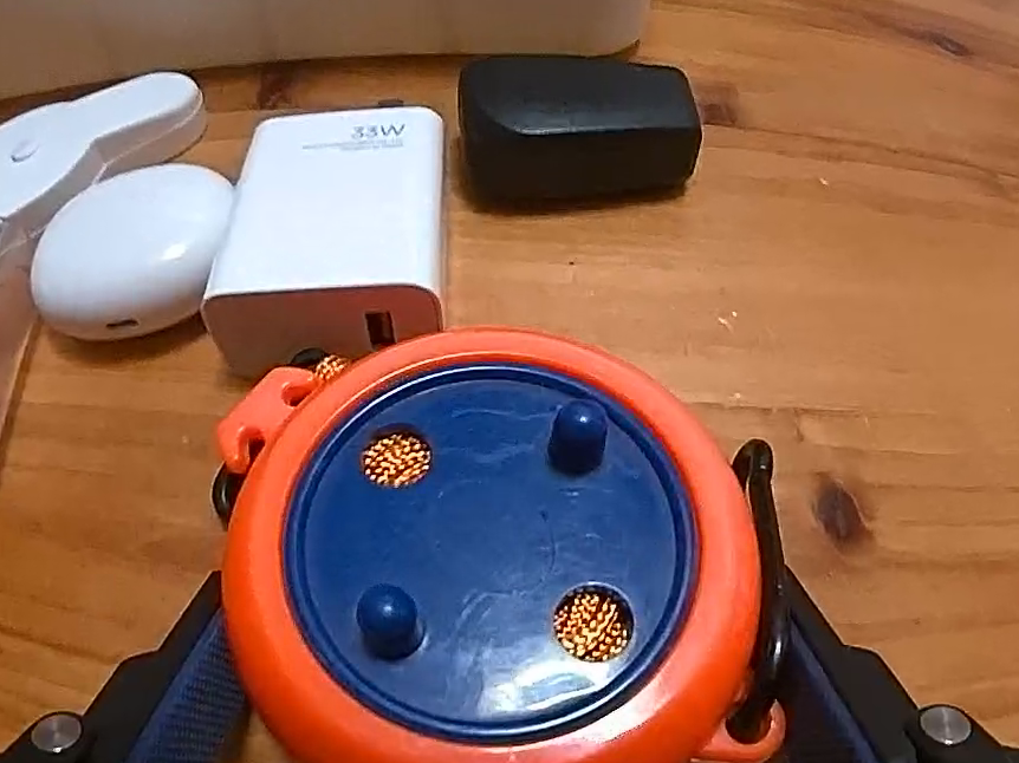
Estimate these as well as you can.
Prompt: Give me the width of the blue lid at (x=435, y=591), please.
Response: 51 millimeters.

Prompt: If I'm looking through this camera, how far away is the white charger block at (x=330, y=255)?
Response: 127 millimeters.

